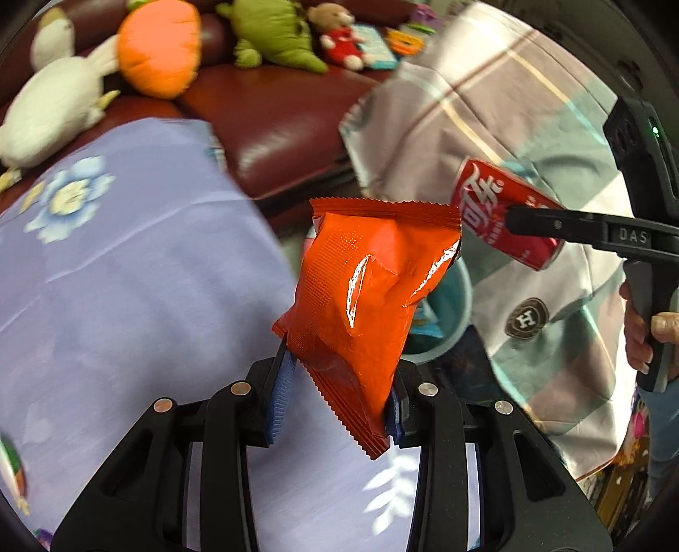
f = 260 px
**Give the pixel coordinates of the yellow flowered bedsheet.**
Can't see any yellow flowered bedsheet.

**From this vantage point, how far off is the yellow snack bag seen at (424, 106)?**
Not visible.

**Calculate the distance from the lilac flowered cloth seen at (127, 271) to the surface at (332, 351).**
19 centimetres.

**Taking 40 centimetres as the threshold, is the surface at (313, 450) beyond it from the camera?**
No.

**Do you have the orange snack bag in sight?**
Yes.

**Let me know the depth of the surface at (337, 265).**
9 centimetres.

